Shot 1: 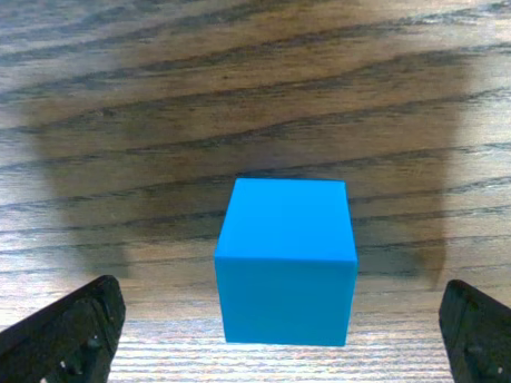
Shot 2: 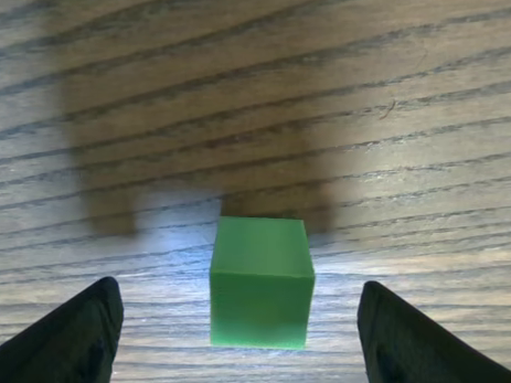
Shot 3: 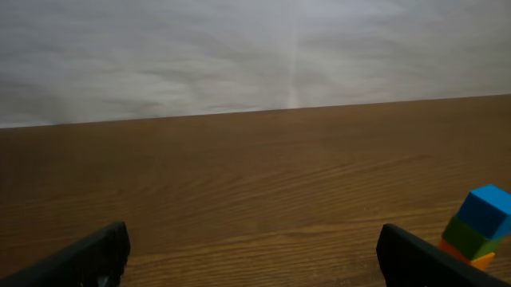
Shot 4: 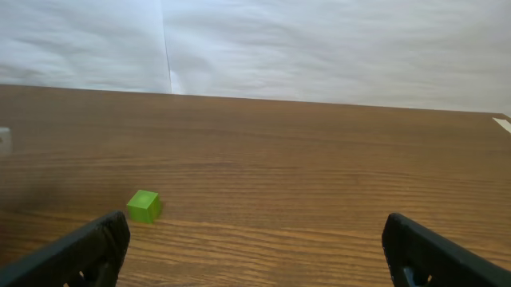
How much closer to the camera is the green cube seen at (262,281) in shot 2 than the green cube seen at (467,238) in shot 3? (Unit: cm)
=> 12.6 centimeters
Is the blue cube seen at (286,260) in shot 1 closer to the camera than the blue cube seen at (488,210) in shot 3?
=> yes
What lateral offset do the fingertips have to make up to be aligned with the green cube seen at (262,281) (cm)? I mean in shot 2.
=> right 0.5 centimeters
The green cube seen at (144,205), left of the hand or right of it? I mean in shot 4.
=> left
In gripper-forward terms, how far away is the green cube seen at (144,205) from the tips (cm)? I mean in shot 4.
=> roughly 13.4 centimeters
